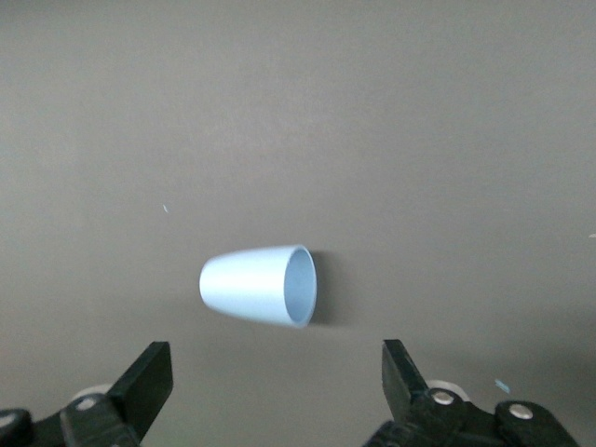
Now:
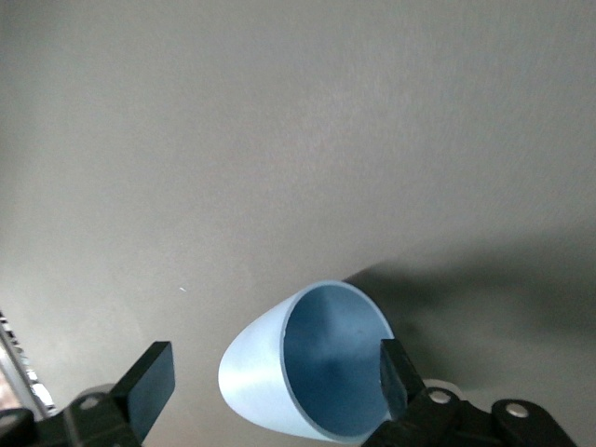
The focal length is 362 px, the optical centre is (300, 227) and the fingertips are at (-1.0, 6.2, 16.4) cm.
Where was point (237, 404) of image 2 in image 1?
[218, 302]
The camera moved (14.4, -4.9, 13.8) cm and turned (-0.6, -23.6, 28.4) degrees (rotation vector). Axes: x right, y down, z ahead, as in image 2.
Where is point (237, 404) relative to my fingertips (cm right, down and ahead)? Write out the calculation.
In image 1: (218, 302)
Lens distortion: small
With the camera's turn undone = (218, 302) rotated by (0.6, 23.6, -28.4) degrees = (409, 292)
Disparity in x = 409 − 237 = 172 px
Pixels from centre = 409 − 300 = 109 px
Depth = (focal length × move right − pixels from centre × move ahead) / disparity = (362 × 14.4 − 109 × 13.8) / 172 = (5212.8 − 1504.2) / 172 = 3708.6 / 172 = 21.6 cm
Right of the camera = (x − centre x) × depth / focal length = (237 − 300) × 21.6 / 362 = -3.8 cm
Down from the camera = (y − centre y) × depth / focal length = (404 − 227) × 21.6 / 362 = 10.6 cm
From the fingertips = (right, down, depth) − fingertips = (-3.8, 10.6, 21.6) − (-1.0, 6.2, 16.4) = (-2.8, 4.4, 5.2) cm
Would the fingertips close on that exact spot? no
